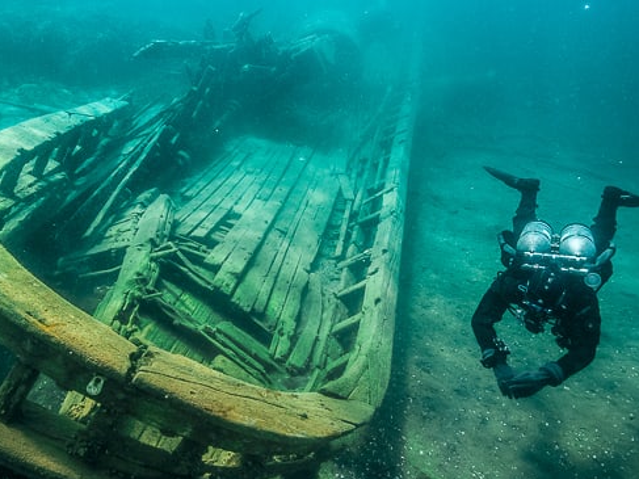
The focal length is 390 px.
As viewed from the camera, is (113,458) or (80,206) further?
(80,206)

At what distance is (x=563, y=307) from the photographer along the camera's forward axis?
12.3ft

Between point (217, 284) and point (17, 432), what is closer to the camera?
point (17, 432)

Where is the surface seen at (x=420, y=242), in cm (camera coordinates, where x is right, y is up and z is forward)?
(210, -6, 883)

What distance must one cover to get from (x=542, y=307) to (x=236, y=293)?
9.90 feet

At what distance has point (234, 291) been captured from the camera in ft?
14.6

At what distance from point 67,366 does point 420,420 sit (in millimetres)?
3994

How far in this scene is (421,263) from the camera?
26.2ft

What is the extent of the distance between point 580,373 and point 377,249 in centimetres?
326

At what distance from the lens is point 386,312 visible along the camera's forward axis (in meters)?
4.35

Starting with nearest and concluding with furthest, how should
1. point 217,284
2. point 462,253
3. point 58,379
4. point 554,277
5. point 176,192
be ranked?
point 58,379 → point 554,277 → point 217,284 → point 176,192 → point 462,253

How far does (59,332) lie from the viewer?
151cm

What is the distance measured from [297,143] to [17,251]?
7.97 meters

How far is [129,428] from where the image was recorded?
2.75 metres

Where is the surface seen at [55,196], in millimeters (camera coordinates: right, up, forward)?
(-3402, 557, 4563)

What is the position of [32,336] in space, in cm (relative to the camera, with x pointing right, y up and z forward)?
(-122, -41, 149)

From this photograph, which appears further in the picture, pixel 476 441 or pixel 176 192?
pixel 176 192

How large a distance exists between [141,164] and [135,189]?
44cm

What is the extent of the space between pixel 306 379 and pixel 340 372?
39 centimetres

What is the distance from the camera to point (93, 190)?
5327 millimetres

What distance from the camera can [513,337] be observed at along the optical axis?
6.39 meters

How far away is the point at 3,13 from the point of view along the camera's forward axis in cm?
1794

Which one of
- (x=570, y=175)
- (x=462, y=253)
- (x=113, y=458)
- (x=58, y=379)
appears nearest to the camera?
(x=58, y=379)
